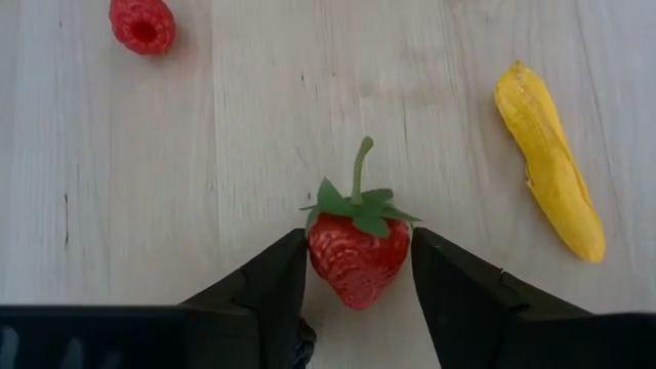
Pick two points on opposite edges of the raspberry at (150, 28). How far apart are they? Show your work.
Real size ≈ 2.3 cm
Endpoints: (112, 28), (175, 28)
Size in the image = 175 - 112 = 63 px
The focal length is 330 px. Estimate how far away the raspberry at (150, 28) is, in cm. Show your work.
Depth = focal length · real size / size in the image = 330 · 2.3 / 63 = 12.0 cm
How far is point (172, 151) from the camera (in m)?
0.137
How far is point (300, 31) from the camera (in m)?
0.137
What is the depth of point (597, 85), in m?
0.118
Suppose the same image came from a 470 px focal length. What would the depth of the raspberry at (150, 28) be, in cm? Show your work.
Depth = focal length · real size / size in the image = 470 · 2.3 / 63 = 17.2 cm
